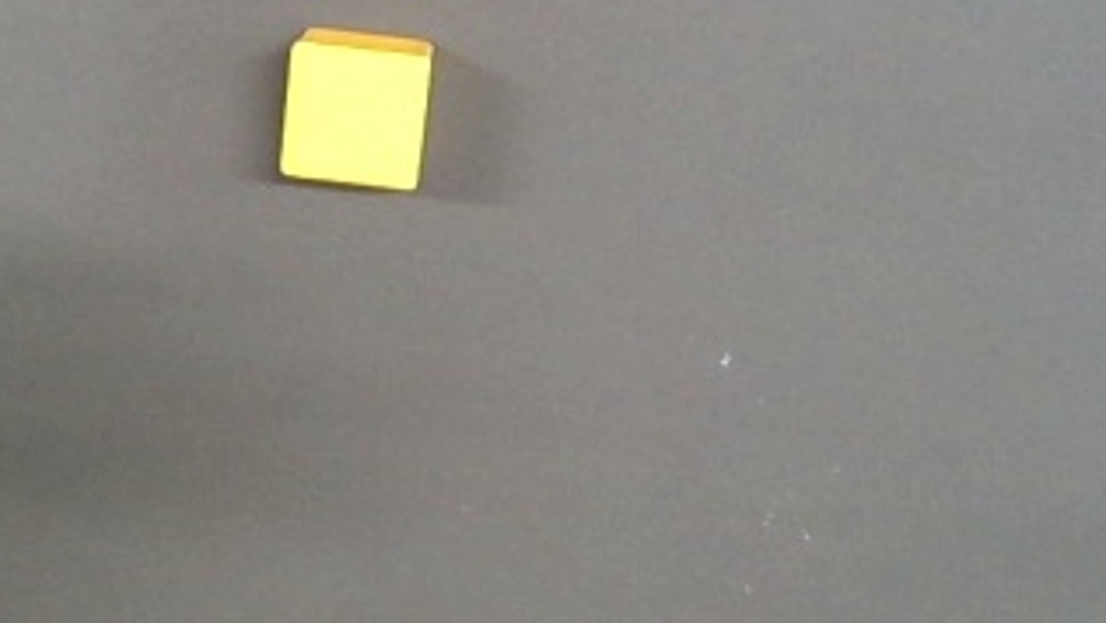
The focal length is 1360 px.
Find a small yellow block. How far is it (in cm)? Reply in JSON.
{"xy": [358, 89], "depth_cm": 49.1}
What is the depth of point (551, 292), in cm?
55.4
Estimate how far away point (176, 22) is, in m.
0.535
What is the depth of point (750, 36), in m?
0.529
